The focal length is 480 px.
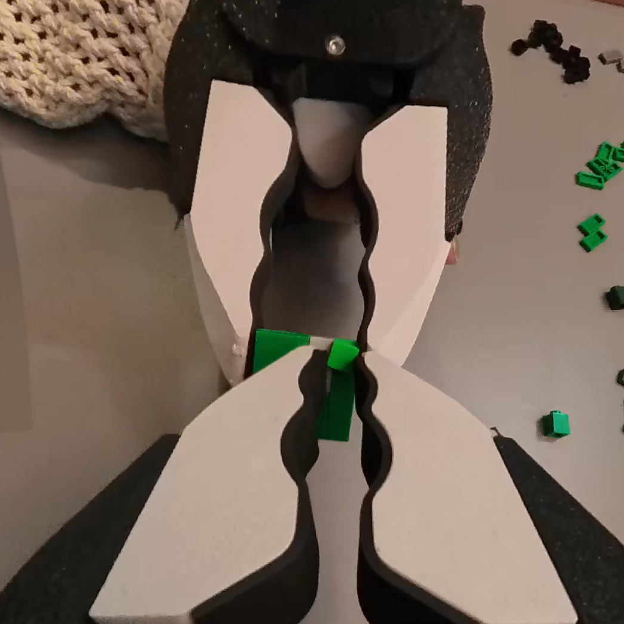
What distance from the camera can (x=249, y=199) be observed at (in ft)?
0.504

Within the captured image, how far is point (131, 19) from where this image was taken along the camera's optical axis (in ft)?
0.772

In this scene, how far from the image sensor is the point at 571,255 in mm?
267

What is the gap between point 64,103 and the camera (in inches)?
9.79

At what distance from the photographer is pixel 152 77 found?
23.5 centimetres

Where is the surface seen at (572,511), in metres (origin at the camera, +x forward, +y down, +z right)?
(0.072, 0.033, 0.043)

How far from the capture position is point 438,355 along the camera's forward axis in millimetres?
227

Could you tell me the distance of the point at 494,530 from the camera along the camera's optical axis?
0.226 ft

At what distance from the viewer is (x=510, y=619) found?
5.5 cm

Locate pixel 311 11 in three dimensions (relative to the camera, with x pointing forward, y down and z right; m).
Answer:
(0.159, -0.084, 0.001)

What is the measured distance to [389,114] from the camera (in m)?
0.157
